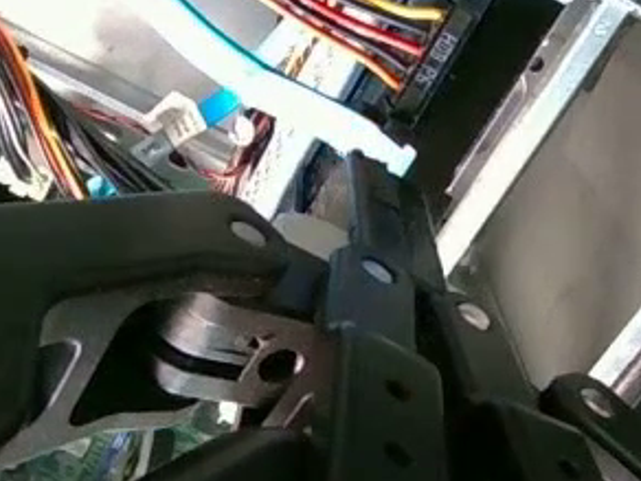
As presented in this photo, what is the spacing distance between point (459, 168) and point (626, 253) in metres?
0.082

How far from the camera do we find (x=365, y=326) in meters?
0.109

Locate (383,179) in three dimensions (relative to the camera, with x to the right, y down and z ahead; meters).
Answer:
(0.011, -0.011, 0.157)

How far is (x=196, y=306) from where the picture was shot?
0.359 ft

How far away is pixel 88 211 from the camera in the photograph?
10.0cm

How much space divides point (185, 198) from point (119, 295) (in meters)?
0.022

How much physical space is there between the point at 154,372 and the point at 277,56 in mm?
156

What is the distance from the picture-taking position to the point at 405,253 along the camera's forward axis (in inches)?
5.28

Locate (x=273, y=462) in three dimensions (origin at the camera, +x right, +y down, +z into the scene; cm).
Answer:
(-0.5, 2.2, 8.7)

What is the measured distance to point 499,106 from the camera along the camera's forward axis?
0.176 meters

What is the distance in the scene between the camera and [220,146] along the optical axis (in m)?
0.288

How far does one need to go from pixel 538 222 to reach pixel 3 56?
18.1cm

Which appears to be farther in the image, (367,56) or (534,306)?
(534,306)

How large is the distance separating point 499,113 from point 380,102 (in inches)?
0.95

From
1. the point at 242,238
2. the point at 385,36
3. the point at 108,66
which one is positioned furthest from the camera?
the point at 108,66

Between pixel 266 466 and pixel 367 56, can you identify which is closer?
pixel 266 466

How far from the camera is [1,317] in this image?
0.258ft

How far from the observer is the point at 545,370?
255mm

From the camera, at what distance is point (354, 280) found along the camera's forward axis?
11.8 centimetres

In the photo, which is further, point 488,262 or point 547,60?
point 488,262

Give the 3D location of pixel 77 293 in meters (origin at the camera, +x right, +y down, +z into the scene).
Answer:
(-0.025, 0.005, 0.089)

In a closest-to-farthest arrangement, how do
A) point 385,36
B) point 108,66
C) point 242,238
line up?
point 242,238 → point 385,36 → point 108,66

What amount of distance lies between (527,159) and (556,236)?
0.109 meters
